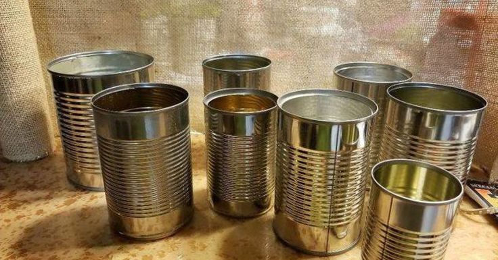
The empty tin can located at (322,169) is how far from the can opening located at (99,63)? (in inches) 10.6 inches
Point (407,9) is how far from point (217,39)? (in inches) 7.5 inches
Point (232,219) is how far from point (353,6)? (in inches) 9.4 inches
